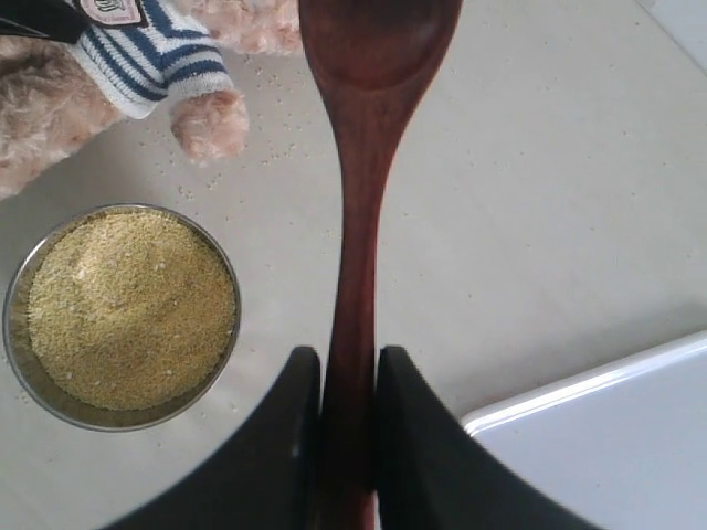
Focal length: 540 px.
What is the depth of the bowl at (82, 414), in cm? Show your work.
Real span ≈ 13.7 cm
Opposite edges: (121, 204), (121, 431)
Span in the image = 431 - 204 = 227 px
Depth = focal length × real span / span in the image = 540 × 13.7 / 227 = 32.6 cm
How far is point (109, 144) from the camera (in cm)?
40.7
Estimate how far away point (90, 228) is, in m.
0.346
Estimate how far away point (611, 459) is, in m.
0.413
